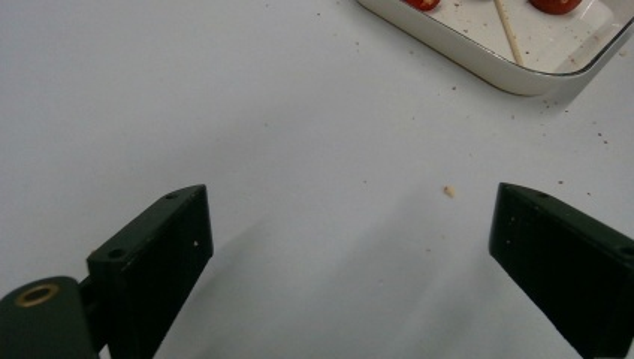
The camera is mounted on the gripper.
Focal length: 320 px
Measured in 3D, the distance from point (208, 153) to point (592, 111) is 19.0 cm.
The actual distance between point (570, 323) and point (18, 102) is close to 21.3 cm.
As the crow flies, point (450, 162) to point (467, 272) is 4.9 cm.
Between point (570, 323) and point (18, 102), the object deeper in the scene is point (18, 102).
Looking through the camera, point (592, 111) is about 16.4 cm away.
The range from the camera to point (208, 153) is 13.6 cm.
